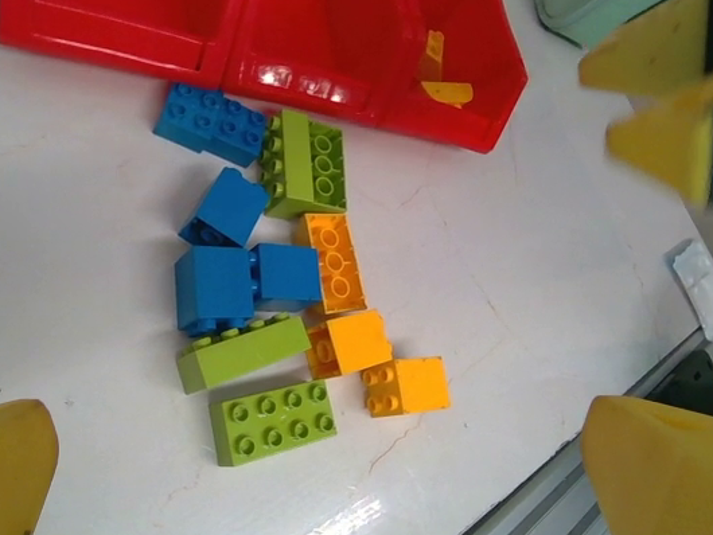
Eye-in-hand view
- Wedging a spacer between the blue brick at 225,217 and the small yellow block at 398,385, should it be placed just left or right of the small yellow block at 398,385 in the image? Answer in JSON.
- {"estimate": "left"}
- Seen from the camera, to align the gripper with the blue brick at 225,217, should I move the blue brick at 225,217 left or right? Answer in JSON.
- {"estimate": "right"}
- Is the gripper's right side, from the camera's view, the side facing the small yellow block at 398,385? Answer in JSON.
- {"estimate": "yes"}
